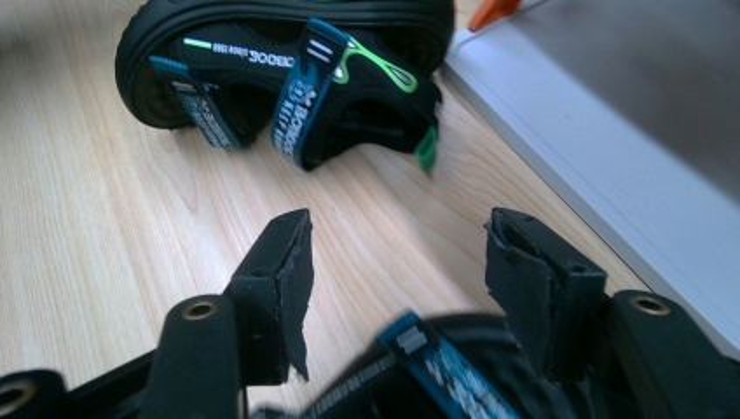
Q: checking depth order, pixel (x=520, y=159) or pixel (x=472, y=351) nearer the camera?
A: pixel (x=472, y=351)
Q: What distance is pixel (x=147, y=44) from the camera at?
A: 17.6cm
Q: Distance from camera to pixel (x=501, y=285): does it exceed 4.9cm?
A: yes
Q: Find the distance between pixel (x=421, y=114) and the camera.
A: 19.2cm
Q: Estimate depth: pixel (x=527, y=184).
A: 21.7cm
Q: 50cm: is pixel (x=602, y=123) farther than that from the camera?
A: no
